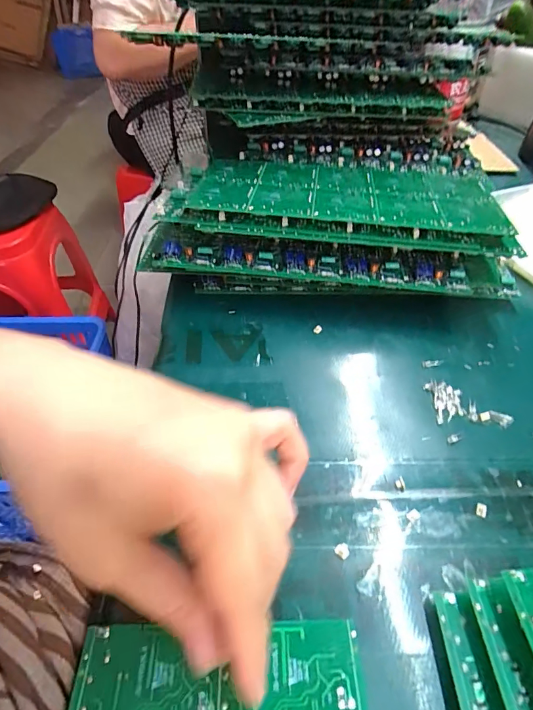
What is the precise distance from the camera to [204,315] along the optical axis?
30.5cm

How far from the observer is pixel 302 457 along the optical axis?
175 millimetres

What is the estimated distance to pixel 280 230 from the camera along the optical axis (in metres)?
0.280

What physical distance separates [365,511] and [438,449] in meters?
0.058

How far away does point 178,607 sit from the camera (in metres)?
0.135

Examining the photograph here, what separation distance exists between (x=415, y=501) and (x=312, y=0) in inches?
14.91

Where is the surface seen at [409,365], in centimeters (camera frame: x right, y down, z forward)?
(9.5, 0.7, 26.9)

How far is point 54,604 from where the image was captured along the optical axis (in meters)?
0.274

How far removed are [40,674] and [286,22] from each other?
0.492 metres

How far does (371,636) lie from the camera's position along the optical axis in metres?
0.167

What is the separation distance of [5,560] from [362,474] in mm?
274

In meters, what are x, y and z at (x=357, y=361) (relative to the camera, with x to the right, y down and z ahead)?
(0.061, 0.004, 0.272)

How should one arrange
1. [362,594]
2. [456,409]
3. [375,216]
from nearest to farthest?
[362,594], [456,409], [375,216]

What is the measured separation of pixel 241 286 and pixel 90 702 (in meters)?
0.253

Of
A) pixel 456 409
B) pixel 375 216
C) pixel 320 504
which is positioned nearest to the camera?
pixel 320 504

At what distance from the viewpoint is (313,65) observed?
1.122 ft

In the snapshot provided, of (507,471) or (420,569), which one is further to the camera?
(507,471)

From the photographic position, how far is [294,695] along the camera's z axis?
149mm

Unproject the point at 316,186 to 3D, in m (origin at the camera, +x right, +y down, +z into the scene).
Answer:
(0.039, -0.132, 0.314)

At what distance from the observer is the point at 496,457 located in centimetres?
22.3

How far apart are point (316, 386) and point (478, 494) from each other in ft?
0.347

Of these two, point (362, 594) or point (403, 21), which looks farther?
point (403, 21)

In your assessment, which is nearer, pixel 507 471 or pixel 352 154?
pixel 507 471
